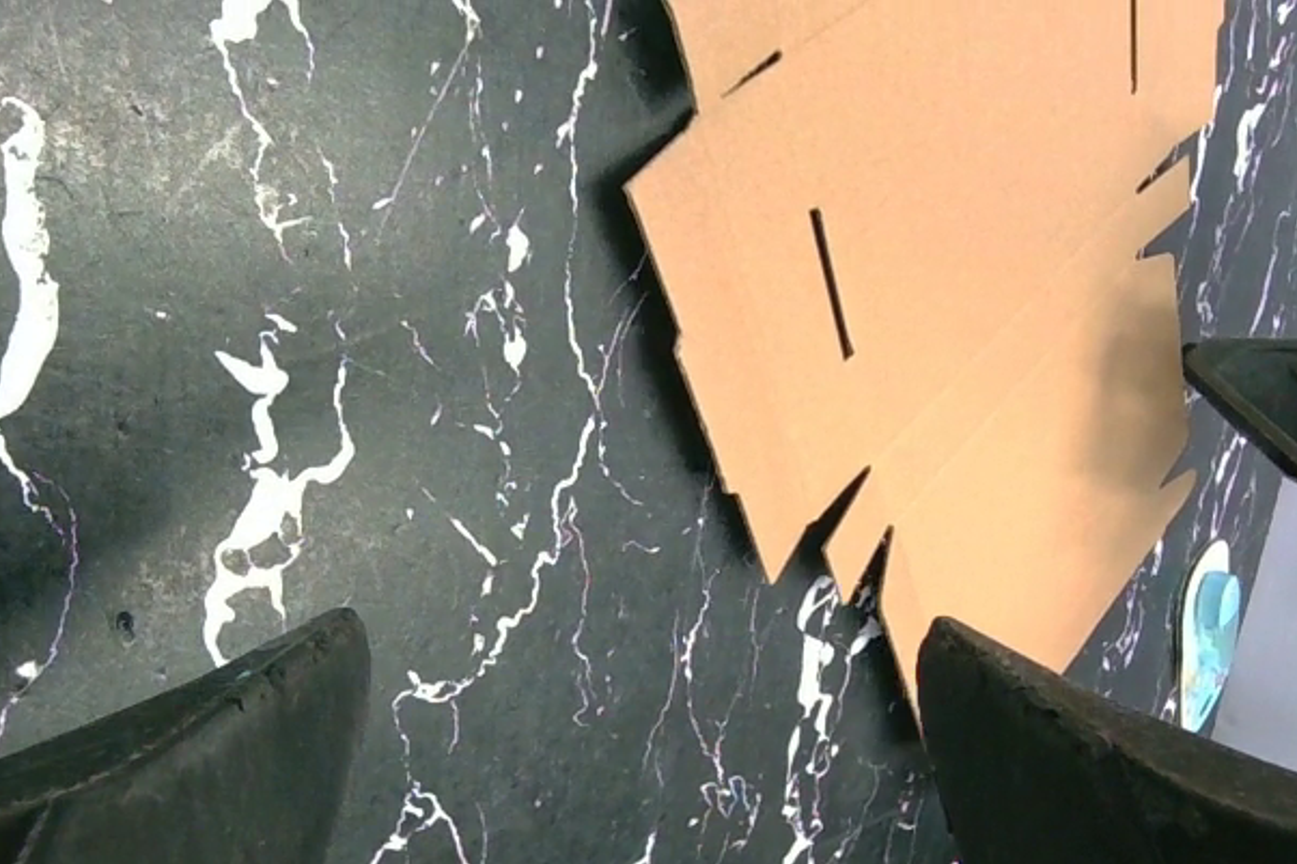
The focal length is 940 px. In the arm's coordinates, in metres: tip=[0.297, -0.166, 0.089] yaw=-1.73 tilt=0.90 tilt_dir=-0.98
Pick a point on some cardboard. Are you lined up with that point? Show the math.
Cardboard: pixel (901, 218)
Spot straight below the gripper: (408, 527)
Gap right in the image ≈ 0.170 m
Gap up in the image ≈ 0.064 m
Image right, in the arm's axes = (cos(yaw), sin(yaw)) = (cos(-1.73), sin(-1.73)) = (-0.159, -0.987)
Image up, in the arm's axes = (-sin(yaw), cos(yaw)) = (0.987, -0.159)
Move = gap right × image right + gap up × image up = 0.170 × (-0.159, -0.987) + 0.064 × (0.987, -0.159) = (0.036, -0.178) m
Goal = tip + move = (0.297, -0.166) + (0.036, -0.178) = (0.333, -0.344) m
Length of the move = √(0.036² + (-0.178)²) = 0.182 m
Lined up (within 0.02 m)? 0.182 ≥ 0.02, so no
